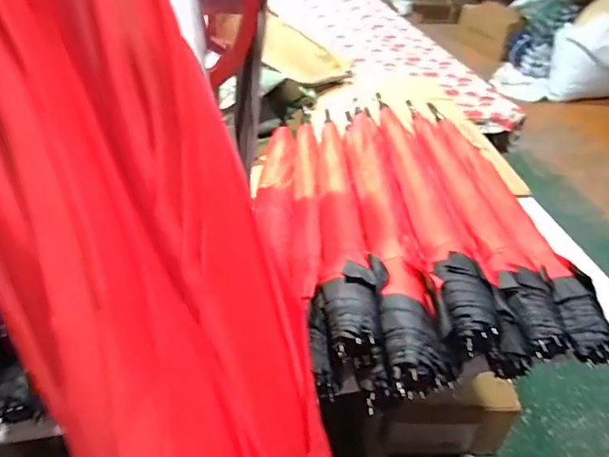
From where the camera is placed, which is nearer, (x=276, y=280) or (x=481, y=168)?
(x=276, y=280)

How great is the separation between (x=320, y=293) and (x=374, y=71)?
83.6 centimetres

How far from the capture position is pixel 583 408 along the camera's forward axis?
1287 mm

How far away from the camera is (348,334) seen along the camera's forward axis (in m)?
0.471

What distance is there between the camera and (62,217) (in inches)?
5.52

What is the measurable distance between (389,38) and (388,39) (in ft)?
0.058

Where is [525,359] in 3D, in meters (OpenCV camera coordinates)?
(0.240, 0.142, 0.508)

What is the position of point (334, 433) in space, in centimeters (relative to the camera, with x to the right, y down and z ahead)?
(7.0, 46.5, 108.7)

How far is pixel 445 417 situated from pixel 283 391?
39.66 inches

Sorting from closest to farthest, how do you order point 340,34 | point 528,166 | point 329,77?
point 329,77 < point 340,34 < point 528,166

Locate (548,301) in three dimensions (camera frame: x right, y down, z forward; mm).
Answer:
(294, 87, 562)

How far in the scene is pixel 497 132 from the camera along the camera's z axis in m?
1.097

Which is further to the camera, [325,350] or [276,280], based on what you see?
[325,350]

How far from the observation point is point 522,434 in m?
1.223

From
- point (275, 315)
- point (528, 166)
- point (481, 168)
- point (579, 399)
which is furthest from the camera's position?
point (528, 166)

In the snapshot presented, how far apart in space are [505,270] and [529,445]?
85.5 cm

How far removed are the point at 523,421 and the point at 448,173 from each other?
863mm

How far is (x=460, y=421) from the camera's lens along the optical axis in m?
1.076

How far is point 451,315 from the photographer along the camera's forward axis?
51.6cm

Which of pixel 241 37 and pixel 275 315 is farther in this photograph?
pixel 241 37

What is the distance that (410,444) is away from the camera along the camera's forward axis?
43.01 inches

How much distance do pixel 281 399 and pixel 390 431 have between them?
1002 mm

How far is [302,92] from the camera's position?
41.12 inches
